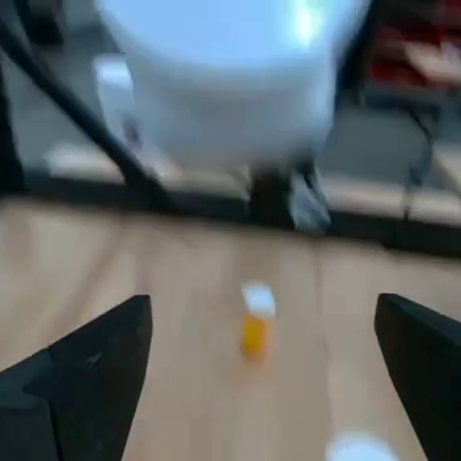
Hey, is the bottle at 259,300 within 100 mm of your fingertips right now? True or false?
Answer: False.
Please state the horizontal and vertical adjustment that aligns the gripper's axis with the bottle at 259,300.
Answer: 22 mm right, 123 mm down.
